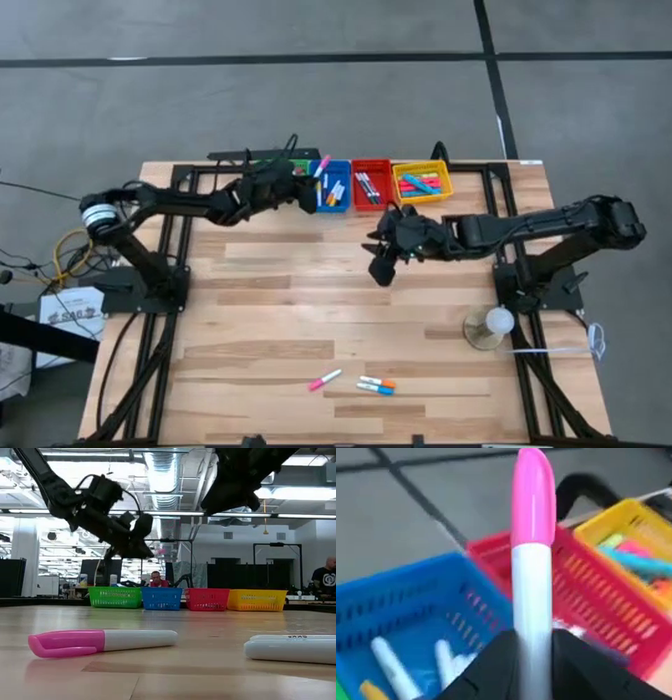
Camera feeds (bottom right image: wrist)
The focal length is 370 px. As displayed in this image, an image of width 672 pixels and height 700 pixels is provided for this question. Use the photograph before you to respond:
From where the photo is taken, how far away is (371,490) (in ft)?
5.800

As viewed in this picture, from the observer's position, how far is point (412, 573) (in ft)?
0.766

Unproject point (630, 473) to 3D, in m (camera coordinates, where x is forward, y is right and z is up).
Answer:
(3.222, 1.102, 0.873)

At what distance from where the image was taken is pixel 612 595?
1.045ft

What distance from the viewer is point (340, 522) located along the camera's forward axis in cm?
153.7

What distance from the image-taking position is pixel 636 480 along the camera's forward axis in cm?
314.4

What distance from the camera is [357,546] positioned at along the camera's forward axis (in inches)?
57.75

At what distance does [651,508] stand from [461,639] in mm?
406

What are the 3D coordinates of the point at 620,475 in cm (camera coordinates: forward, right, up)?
(308.0, 96.8, 81.6)

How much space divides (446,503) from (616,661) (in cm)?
171.6

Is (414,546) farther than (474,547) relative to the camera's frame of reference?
Yes

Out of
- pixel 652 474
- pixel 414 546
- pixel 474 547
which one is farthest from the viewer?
pixel 652 474

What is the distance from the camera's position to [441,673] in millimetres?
242

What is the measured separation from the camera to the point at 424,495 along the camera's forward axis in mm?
1891

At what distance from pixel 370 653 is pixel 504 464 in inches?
93.16

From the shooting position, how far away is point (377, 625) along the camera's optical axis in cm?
23.8

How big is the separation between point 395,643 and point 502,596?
8.0cm

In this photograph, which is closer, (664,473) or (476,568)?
(476,568)

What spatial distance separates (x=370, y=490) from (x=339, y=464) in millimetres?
236

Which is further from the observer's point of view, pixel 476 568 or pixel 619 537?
pixel 619 537

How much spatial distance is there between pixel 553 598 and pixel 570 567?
33 mm

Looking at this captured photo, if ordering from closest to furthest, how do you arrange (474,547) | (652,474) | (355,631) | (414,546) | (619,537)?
(355,631)
(474,547)
(619,537)
(414,546)
(652,474)

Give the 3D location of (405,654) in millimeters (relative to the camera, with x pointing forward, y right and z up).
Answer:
(248, -67, -55)
